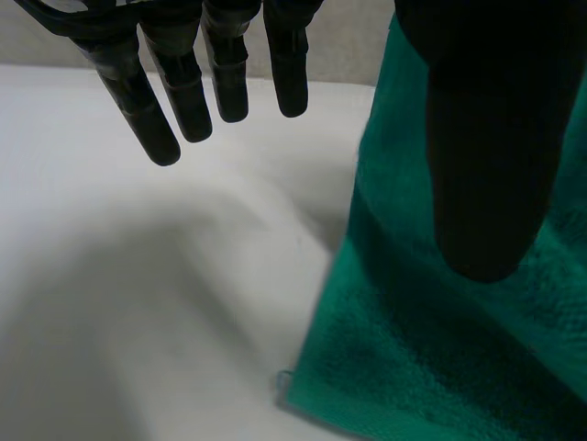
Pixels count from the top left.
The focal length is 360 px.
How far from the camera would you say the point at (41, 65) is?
Around 54 cm
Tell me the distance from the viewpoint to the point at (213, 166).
Around 32 cm
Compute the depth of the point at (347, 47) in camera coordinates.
Around 85 cm
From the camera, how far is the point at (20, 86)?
Around 42 cm
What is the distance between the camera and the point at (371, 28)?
Around 87 cm
